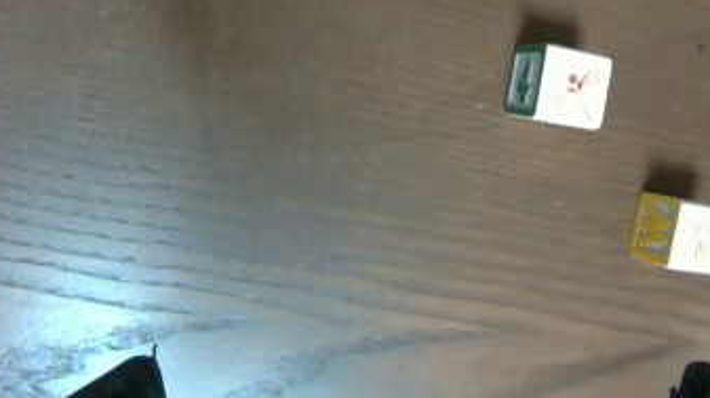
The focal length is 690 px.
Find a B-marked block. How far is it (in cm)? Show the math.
Pixel: (683, 228)
Endpoints: (674, 267), (688, 201)
Apparent size = √((688 − 674)² + (267 − 201)²) = 67 px
Actual size ≈ 2.9 cm
Distance from the camera = focal length × actual size ÷ apparent size = 690 × 2.9 ÷ 67 = 29.9 cm
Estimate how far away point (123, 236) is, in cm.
25.2
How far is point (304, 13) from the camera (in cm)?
26.4
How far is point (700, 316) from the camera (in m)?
0.343
